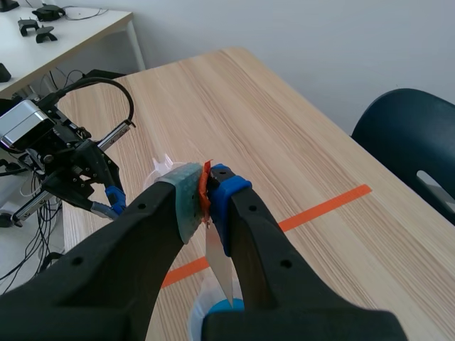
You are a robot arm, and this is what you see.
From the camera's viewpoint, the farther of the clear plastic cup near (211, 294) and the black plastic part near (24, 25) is the black plastic part.
